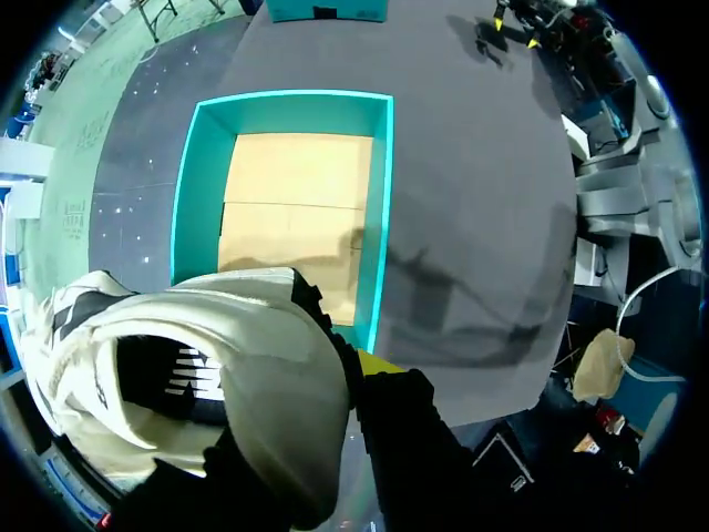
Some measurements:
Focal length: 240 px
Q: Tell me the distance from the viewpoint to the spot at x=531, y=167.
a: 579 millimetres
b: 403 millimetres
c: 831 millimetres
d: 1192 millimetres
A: b
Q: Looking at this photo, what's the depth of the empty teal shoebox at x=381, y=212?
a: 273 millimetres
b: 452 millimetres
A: a
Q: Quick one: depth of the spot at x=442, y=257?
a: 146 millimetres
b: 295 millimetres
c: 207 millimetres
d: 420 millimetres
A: d
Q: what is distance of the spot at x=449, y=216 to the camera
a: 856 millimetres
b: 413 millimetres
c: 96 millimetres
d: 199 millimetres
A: b
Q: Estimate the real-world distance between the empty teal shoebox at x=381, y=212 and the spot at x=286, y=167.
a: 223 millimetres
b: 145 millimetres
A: a
